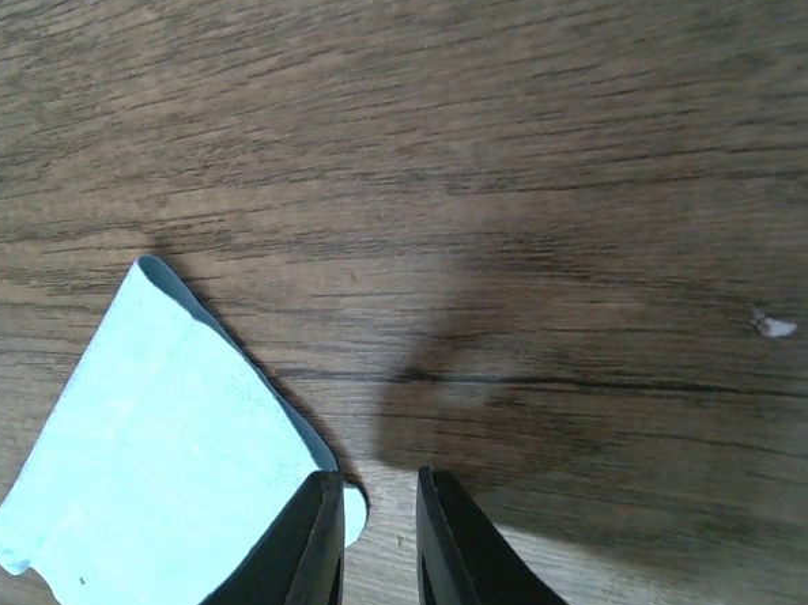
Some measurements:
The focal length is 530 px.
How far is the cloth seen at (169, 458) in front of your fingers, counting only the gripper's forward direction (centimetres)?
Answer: 2.8 cm
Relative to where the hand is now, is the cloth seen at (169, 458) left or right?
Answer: left
